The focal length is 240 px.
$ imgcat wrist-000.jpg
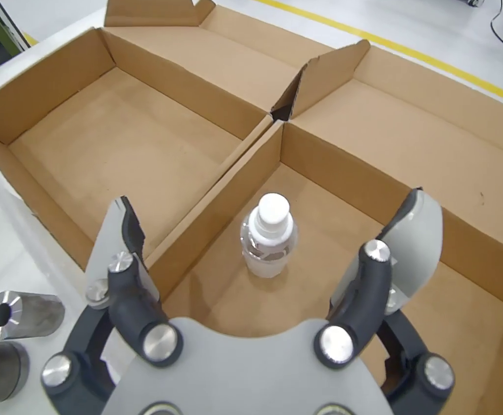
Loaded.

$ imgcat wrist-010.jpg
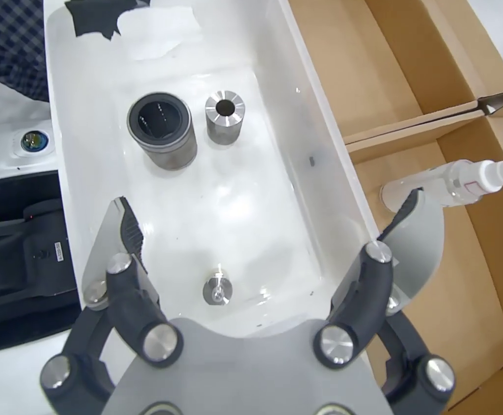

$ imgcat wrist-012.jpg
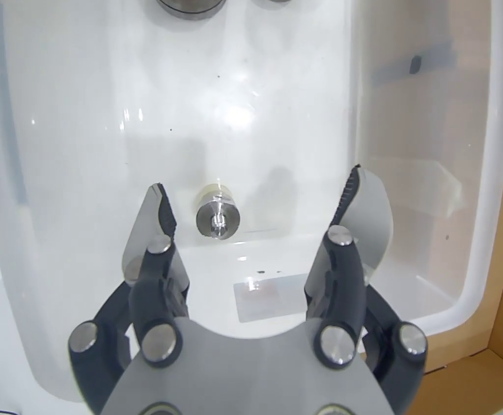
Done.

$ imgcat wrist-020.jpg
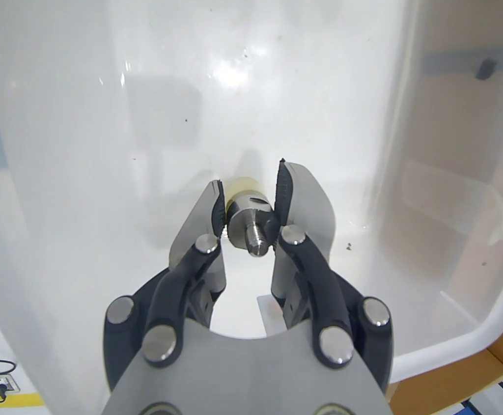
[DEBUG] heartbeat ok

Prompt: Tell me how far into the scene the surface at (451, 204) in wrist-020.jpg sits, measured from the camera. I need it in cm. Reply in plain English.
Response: The depth of the surface at (451, 204) in wrist-020.jpg is 12.3 cm.

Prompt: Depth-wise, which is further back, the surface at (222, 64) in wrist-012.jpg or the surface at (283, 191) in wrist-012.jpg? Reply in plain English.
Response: Between the surface at (222, 64) in wrist-012.jpg and the surface at (283, 191) in wrist-012.jpg, the more distant from the lens is the surface at (283, 191) in wrist-012.jpg.

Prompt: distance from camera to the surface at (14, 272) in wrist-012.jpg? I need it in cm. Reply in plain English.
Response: The surface at (14, 272) in wrist-012.jpg is at a depth of 7.5 cm.

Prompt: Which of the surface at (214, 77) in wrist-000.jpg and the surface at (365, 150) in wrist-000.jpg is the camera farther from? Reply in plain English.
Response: Between the surface at (214, 77) in wrist-000.jpg and the surface at (365, 150) in wrist-000.jpg, the object deeper in the scene is the surface at (214, 77) in wrist-000.jpg.

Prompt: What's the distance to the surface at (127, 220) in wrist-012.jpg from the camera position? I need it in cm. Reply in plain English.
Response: The depth of the surface at (127, 220) in wrist-012.jpg is 16.9 cm.

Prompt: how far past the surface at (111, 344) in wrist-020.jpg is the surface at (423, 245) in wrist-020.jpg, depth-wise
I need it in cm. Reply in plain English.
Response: The surface at (423, 245) in wrist-020.jpg is more remote from the camera than the surface at (111, 344) in wrist-020.jpg by 7.8 cm.

